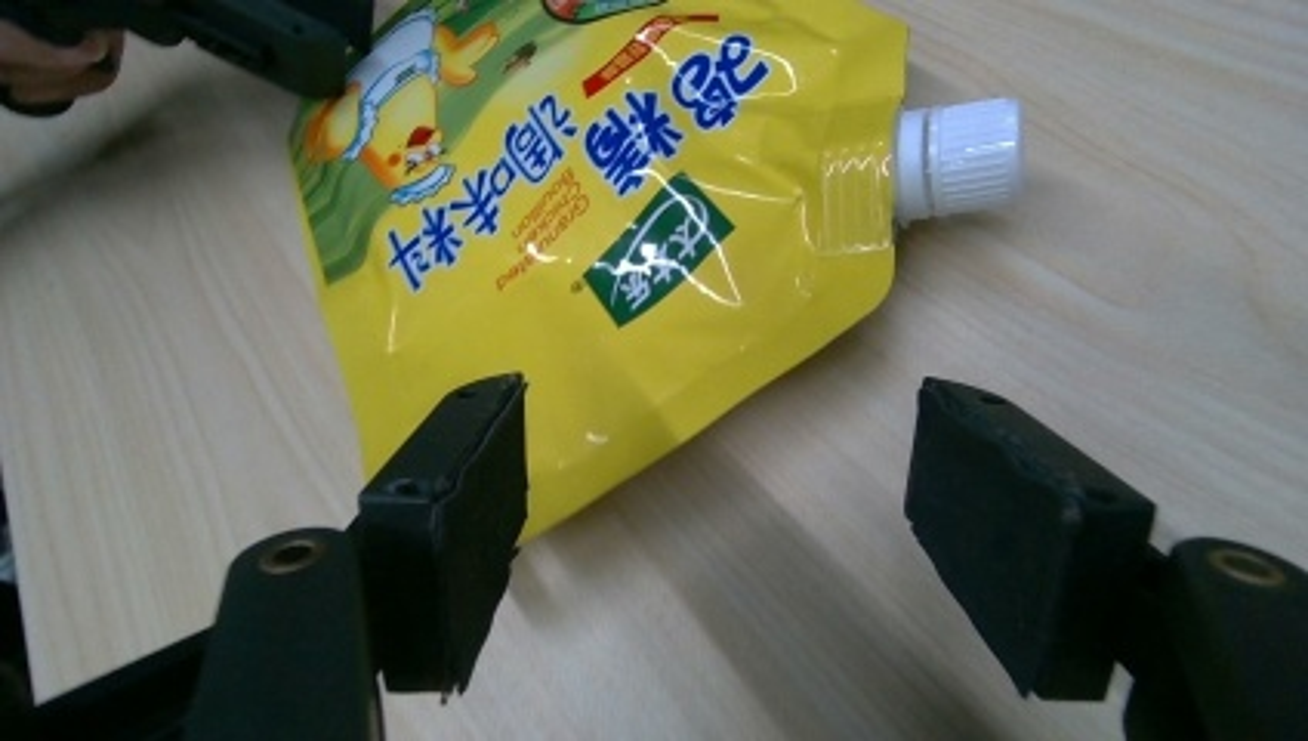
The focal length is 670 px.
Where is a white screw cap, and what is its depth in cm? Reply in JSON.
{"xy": [960, 140], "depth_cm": 12.9}
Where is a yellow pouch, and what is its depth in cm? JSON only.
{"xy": [593, 171], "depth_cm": 15.8}
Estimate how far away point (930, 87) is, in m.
0.16
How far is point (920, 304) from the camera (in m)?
0.14
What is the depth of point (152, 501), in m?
0.18
